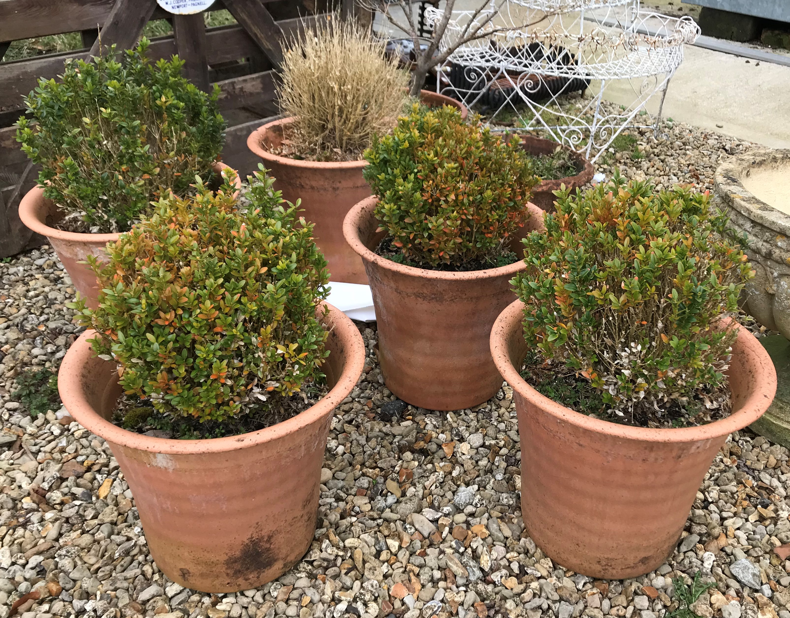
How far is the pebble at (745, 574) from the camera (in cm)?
226.8
